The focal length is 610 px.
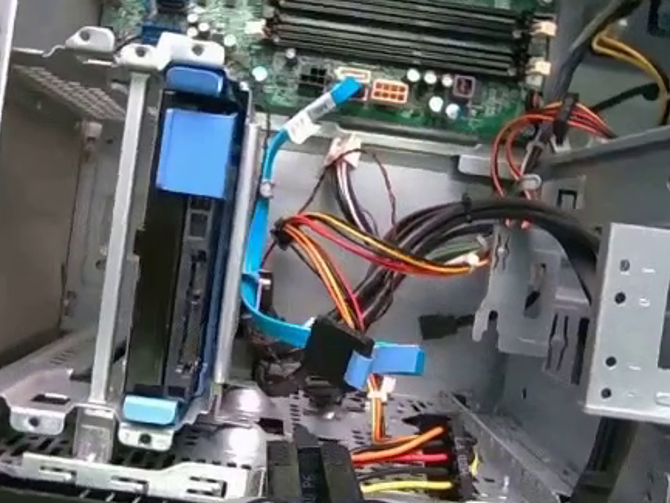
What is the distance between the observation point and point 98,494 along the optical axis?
0.18 meters

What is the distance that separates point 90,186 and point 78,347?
107 millimetres

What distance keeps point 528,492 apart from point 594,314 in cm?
7.2

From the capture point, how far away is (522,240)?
0.30 meters

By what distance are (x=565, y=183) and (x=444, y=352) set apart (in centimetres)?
11.5

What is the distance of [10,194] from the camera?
23.9cm

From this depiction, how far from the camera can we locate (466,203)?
300 millimetres

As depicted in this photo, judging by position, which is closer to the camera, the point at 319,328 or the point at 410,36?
the point at 319,328

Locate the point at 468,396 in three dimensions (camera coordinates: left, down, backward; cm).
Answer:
(-7.5, 8.3, -36.1)

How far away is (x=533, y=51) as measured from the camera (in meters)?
0.32

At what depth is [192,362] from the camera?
0.20 meters

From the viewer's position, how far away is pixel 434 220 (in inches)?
11.95

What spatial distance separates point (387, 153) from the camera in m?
0.35

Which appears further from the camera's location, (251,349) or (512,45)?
(512,45)

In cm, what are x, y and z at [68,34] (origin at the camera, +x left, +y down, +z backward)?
(12.9, -10.5, -28.1)

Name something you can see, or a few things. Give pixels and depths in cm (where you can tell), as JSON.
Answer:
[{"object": "orange-and-yellow wires", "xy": [367, 248]}, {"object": "blue cable", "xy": [280, 330]}, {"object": "disk", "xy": [164, 302], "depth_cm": 19.4}, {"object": "metal drive cage", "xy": [36, 379], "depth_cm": 21.2}]

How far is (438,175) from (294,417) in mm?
160
